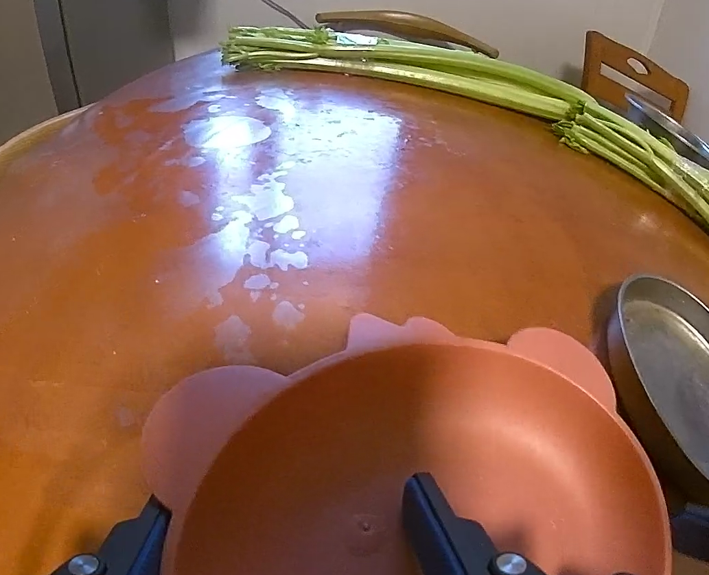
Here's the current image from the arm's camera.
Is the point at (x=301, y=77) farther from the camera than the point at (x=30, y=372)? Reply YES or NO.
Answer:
YES
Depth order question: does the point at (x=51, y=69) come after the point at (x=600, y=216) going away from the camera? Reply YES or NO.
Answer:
YES
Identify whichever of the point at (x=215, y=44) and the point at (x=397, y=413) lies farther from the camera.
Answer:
I'd go with the point at (x=215, y=44).
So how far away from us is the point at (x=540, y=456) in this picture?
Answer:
12.5 centimeters or so.
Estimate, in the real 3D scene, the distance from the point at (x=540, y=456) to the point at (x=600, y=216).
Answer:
About 23.8 centimeters, straight-line.
